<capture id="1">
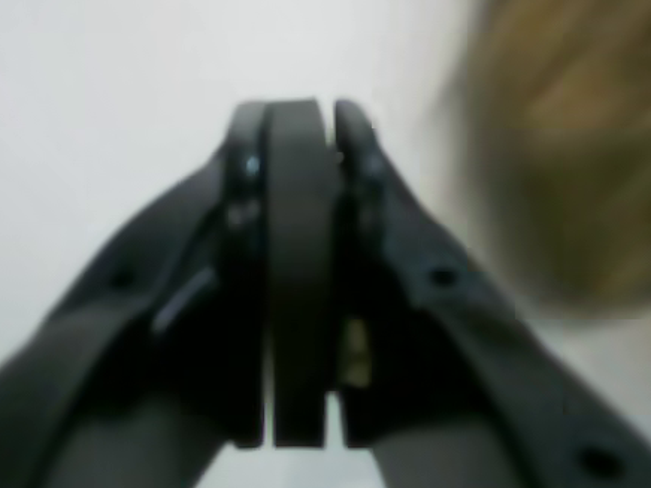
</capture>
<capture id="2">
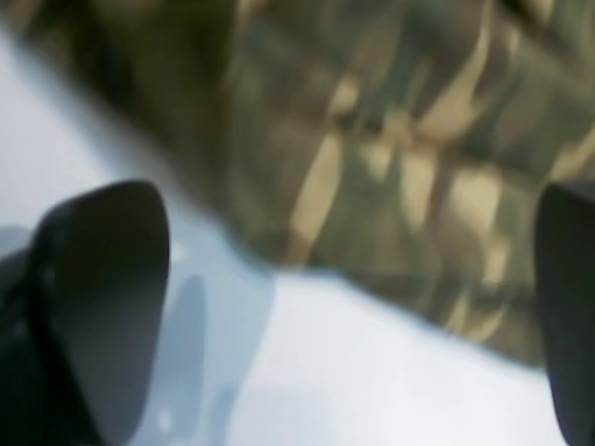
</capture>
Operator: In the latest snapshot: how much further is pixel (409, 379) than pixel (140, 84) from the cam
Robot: Around 3.1 centimetres deeper.
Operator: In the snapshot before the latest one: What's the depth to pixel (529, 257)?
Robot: The camera is 23.8 centimetres from pixel (529, 257).
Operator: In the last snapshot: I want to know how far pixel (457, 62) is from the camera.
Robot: Depth: 19.5 centimetres.
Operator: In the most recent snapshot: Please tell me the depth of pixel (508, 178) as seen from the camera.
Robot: Depth: 20.5 centimetres.
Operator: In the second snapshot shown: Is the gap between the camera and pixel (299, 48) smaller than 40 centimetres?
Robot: yes
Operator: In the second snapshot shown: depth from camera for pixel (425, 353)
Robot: Depth: 20.8 centimetres.
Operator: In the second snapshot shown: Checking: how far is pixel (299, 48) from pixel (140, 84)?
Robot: I'd say 4.6 centimetres.
